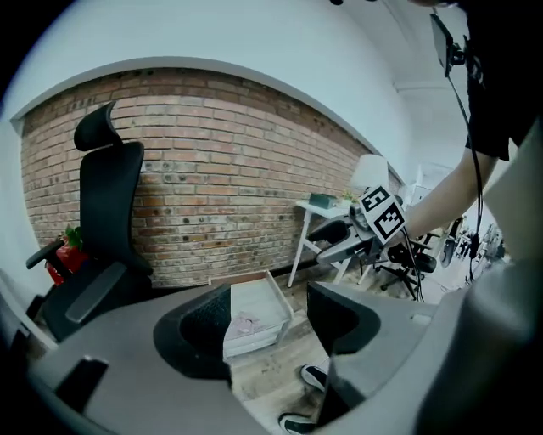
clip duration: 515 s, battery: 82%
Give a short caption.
Gripper view of a brick-walled room

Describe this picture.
A wide-angle view past dark gripper jaws shows an open white box or drawer on the floor, a black office chair, a brick wall, and a person's arm near a device with a black-and-white marker.

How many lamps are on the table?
Just one

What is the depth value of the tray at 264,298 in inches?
23.4

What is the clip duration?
515 s

